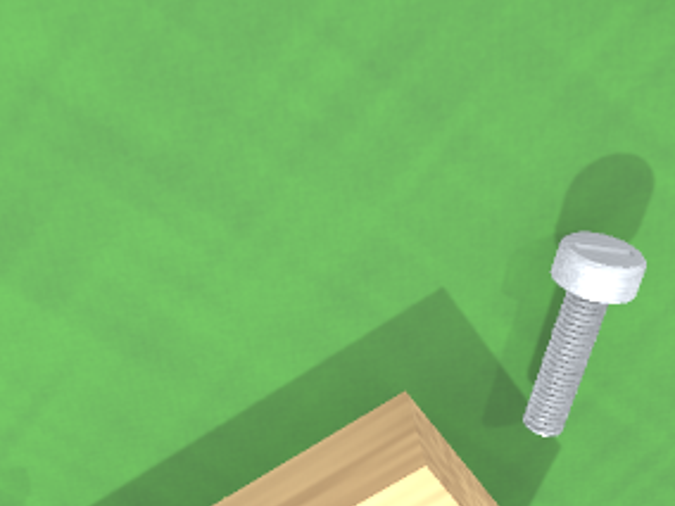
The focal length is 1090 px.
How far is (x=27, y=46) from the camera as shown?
0.436 ft

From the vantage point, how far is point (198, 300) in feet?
0.497

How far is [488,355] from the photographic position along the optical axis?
16.1cm

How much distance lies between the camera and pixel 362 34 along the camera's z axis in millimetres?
137

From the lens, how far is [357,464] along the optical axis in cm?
15.5

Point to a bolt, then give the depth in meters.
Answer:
(578, 319), 0.150 meters

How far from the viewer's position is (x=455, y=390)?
0.163 meters
